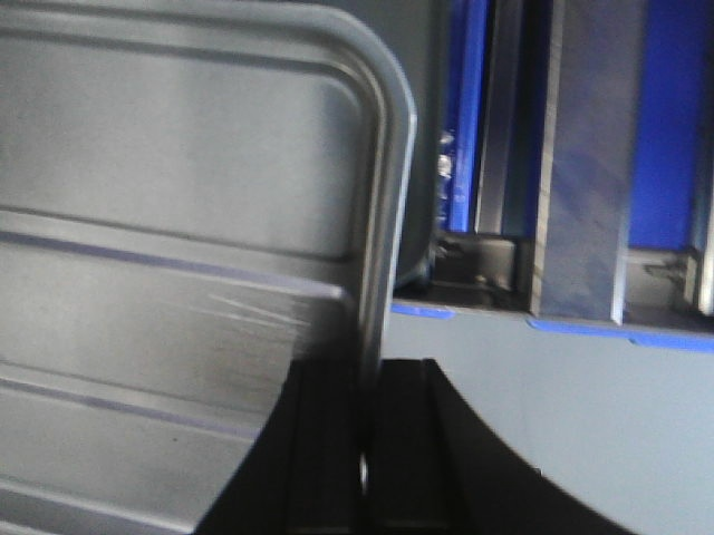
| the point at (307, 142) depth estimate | 128 millimeters |
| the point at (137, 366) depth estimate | 149 millimeters |
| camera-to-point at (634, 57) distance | 226 millimeters |
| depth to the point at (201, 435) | 143 millimeters |
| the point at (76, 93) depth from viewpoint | 138 millimeters |
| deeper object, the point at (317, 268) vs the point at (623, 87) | the point at (623, 87) |
